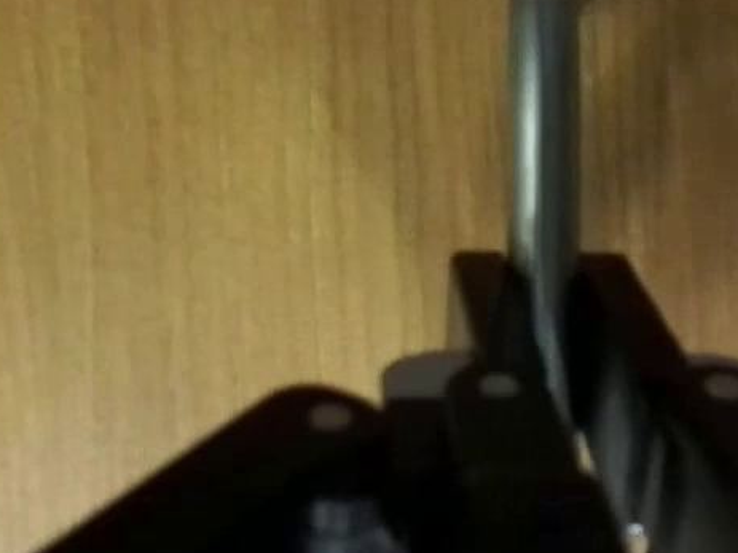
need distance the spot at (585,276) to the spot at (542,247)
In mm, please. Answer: ~9 mm
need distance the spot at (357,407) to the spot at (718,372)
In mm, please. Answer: ~41 mm
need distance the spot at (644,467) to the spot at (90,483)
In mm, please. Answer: ~133 mm
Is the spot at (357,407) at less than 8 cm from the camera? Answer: no
